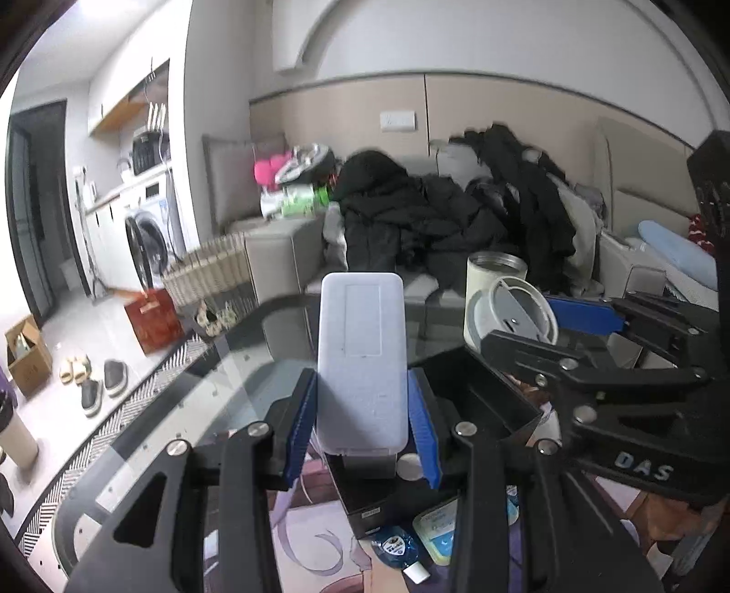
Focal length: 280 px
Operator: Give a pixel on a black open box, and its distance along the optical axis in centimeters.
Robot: column 497, row 402, 24.2cm
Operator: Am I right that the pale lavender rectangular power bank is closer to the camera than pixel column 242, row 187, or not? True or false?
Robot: true
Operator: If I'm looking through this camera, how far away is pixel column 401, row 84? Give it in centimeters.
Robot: 106.3
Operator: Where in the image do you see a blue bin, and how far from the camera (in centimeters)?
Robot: not visible
